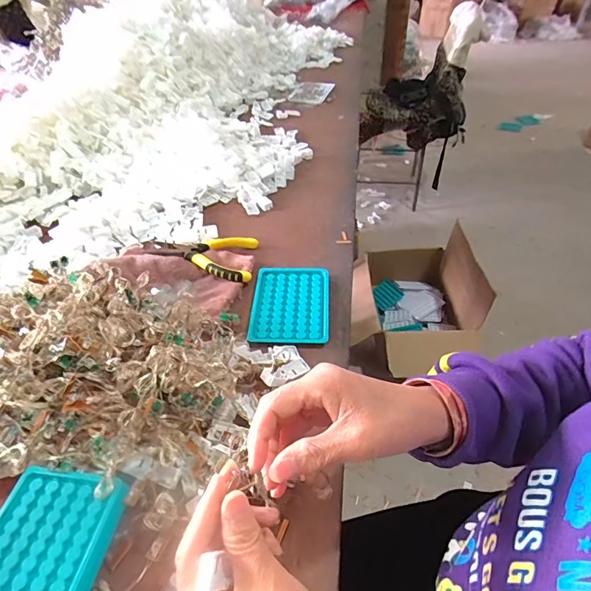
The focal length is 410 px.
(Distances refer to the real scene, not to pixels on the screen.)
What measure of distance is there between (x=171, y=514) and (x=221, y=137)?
27.16 inches

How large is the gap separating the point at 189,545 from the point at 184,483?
0.157m

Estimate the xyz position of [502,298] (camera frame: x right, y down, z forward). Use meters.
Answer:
(0.806, 0.010, 1.624)

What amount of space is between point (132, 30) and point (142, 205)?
0.579 m

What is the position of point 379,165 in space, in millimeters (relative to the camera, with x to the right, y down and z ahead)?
(457, -705, 2272)

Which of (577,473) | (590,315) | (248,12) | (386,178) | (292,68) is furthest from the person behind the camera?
(386,178)

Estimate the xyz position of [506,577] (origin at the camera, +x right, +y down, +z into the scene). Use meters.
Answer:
(0.129, 0.173, 0.252)

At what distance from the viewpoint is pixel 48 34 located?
1300 millimetres

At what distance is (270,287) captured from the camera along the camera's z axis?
0.556 m

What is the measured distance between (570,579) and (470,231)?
176.1 cm

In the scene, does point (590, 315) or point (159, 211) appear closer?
point (159, 211)

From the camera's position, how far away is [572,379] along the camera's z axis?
1.084ft

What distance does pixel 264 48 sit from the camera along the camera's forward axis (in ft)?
4.043

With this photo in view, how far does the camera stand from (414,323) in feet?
4.551

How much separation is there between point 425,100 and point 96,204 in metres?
1.401

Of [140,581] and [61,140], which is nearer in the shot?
[140,581]

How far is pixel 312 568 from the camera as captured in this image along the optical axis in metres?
0.323

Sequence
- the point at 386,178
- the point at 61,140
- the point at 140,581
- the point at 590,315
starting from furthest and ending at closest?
the point at 386,178, the point at 590,315, the point at 61,140, the point at 140,581

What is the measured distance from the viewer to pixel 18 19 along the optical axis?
152.0cm

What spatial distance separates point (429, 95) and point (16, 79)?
138.6cm

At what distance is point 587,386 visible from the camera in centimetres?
32.7

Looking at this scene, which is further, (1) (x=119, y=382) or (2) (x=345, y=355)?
(2) (x=345, y=355)

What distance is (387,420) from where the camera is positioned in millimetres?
254
